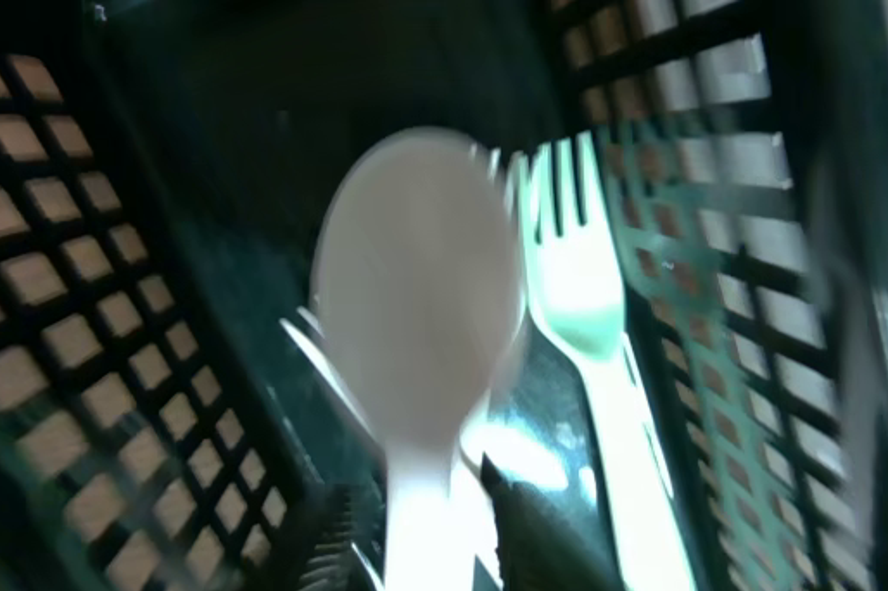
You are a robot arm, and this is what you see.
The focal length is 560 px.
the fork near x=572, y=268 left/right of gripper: right
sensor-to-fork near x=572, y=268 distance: 0.141 meters
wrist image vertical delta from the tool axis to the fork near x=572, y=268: up by 0.020 meters
